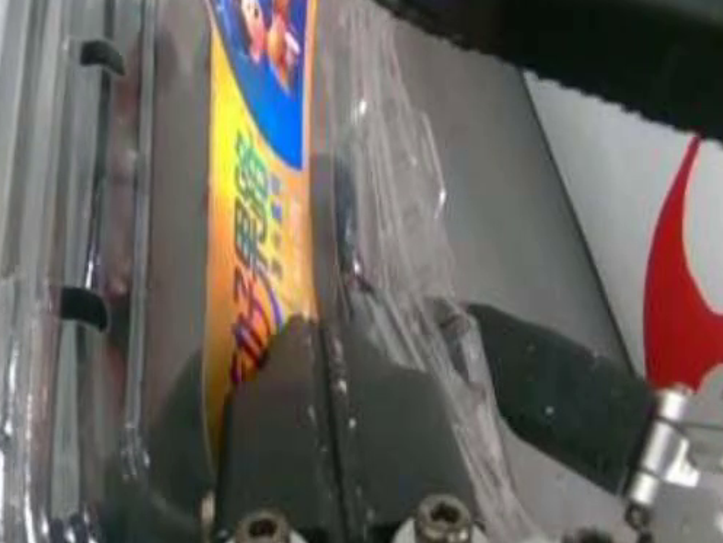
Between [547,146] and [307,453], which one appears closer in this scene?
[307,453]

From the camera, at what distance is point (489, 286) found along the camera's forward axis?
25.0 cm

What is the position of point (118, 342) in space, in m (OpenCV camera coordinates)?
(-0.040, 0.009, 0.113)

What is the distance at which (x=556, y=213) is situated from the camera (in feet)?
1.079

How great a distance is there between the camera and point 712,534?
0.156m

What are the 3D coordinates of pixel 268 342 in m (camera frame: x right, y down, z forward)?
(-0.017, 0.010, 0.128)

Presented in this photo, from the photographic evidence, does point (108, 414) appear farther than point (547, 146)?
No

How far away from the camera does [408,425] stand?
0.360 feet

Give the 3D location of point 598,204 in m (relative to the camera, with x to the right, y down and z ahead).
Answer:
(0.103, -0.022, 0.333)

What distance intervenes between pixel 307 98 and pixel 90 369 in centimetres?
7.1

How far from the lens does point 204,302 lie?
0.393ft

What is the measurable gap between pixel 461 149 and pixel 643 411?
125 millimetres

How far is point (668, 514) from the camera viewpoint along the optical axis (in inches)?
6.51

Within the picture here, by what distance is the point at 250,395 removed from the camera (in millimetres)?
115

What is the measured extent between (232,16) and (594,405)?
10.8 centimetres

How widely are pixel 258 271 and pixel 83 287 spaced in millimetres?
32

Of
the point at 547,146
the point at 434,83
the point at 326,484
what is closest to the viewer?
the point at 326,484

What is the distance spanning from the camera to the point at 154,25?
131mm

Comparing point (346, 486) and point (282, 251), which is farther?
point (282, 251)

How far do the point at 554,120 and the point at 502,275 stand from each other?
4.63 inches

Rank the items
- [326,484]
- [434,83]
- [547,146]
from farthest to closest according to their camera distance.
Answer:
[547,146] → [434,83] → [326,484]

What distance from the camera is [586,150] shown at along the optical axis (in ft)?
1.116

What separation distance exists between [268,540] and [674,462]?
116mm
